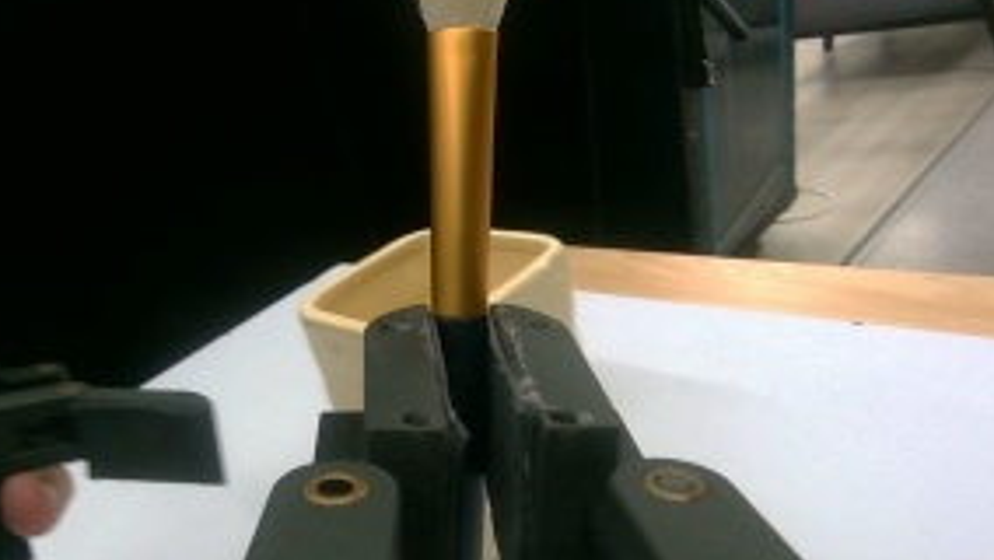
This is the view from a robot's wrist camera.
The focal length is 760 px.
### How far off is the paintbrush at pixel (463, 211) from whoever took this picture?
0.087 meters

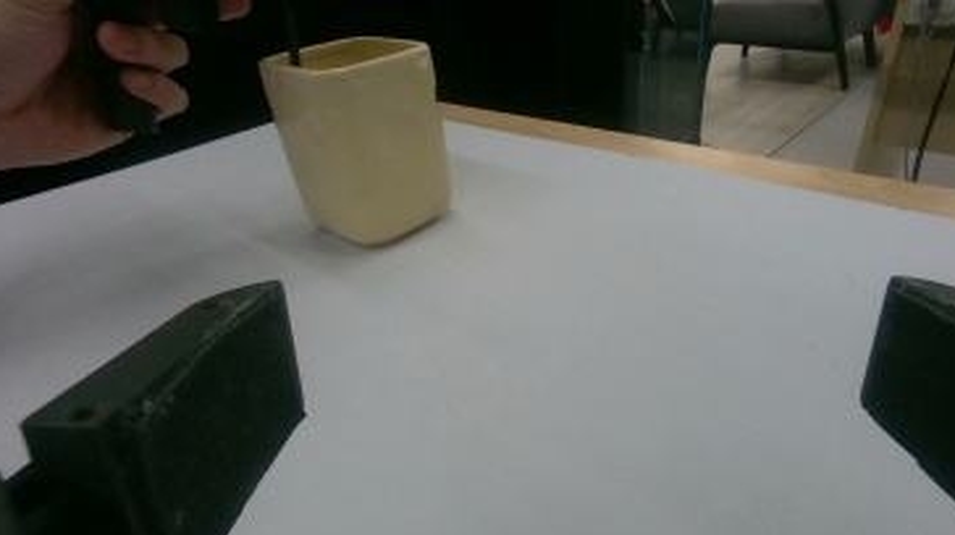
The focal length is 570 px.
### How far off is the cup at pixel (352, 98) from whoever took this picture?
0.313 meters

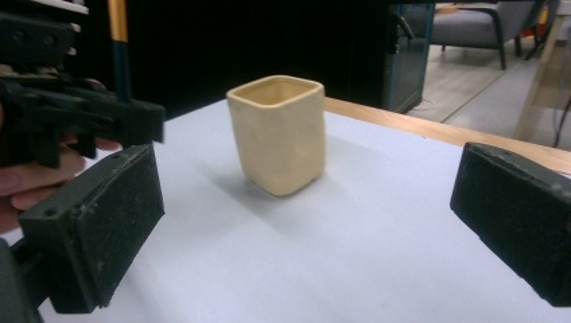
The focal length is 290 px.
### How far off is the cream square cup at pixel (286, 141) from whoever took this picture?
0.289 meters

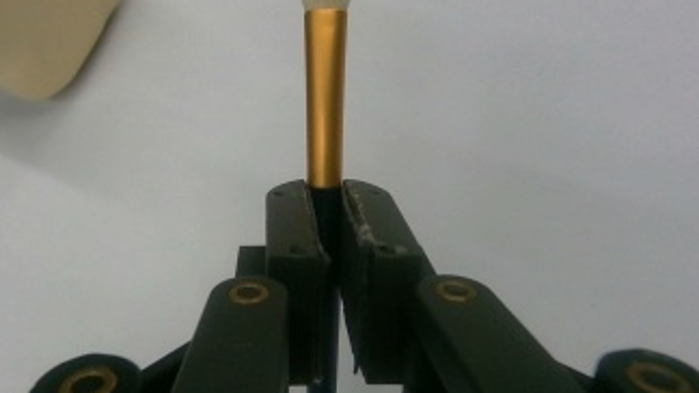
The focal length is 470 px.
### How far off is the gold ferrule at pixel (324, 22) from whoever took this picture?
0.080 meters

